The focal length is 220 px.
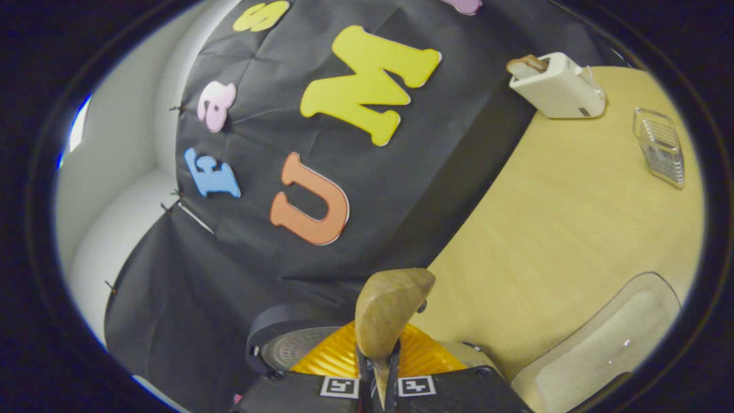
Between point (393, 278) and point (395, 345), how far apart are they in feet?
0.14

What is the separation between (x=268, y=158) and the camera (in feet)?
2.29

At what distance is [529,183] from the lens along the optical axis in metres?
0.46

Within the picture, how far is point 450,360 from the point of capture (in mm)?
75

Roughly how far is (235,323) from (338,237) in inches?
23.91

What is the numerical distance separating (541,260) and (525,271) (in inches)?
1.71

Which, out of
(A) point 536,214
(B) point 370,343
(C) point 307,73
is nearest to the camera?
(B) point 370,343

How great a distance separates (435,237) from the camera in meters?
0.74

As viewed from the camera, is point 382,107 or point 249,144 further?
point 249,144

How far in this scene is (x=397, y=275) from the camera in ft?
0.32

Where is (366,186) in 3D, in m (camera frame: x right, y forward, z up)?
(-0.001, 0.688, 0.072)

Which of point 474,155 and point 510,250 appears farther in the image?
point 474,155

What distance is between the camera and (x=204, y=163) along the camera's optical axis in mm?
746

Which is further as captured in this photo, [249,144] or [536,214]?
[249,144]

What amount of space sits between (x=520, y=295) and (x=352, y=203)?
56.2 cm

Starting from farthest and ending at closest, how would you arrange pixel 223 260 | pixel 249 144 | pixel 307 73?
pixel 223 260 > pixel 249 144 > pixel 307 73

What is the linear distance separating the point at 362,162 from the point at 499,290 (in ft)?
1.73

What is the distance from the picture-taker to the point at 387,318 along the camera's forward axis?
0.09m

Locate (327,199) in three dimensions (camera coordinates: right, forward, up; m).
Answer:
(-0.128, 0.735, 0.031)

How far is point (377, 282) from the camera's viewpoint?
0.312ft

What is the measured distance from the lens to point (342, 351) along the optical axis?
0.286 ft

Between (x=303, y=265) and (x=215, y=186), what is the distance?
54.9cm

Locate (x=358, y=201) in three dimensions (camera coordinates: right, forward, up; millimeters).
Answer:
(-26, 717, 19)
